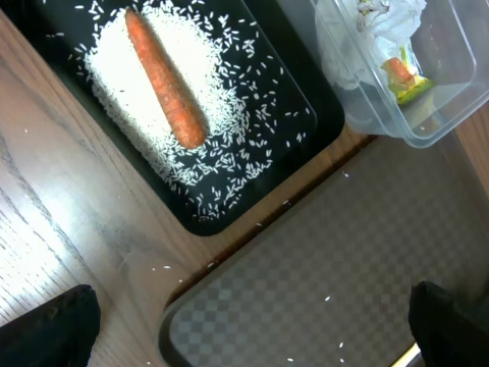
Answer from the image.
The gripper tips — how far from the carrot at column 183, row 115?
around 224 millimeters

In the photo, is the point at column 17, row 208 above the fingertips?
yes

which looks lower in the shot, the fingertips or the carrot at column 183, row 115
the fingertips

